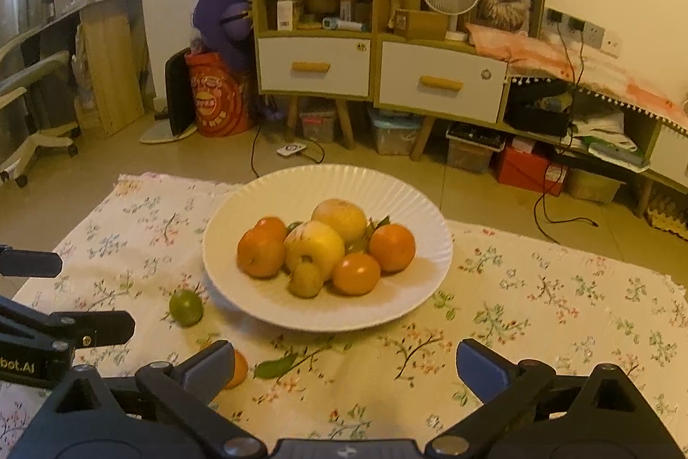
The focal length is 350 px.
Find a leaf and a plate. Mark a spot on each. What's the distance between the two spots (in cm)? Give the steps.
Leaf: at (275, 367), depth ≈ 24.8 cm
Plate: at (424, 284), depth ≈ 26.2 cm
Offset across the image ≈ 12.6 cm
Depth offset = 26.2 − 24.8 = 1.4 cm
Distance = √(offset across the image² + depth offset²) = √(12.6² + 1.4²) = 12.7 cm
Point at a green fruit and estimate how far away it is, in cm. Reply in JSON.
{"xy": [184, 306], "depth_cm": 26.2}
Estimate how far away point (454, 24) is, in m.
0.892
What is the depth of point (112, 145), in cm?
131.2
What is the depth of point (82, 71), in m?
1.110
